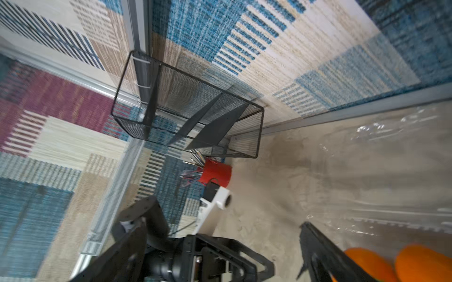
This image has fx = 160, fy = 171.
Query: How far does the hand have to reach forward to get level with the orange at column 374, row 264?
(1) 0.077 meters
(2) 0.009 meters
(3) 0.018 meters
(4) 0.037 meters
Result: 4
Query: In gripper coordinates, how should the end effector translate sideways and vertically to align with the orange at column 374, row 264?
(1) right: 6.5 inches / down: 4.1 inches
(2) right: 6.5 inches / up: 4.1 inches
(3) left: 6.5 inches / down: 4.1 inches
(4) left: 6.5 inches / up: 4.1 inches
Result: 1
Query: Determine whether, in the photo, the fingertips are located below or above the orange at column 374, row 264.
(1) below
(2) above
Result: 2
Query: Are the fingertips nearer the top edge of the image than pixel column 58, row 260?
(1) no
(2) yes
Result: 2
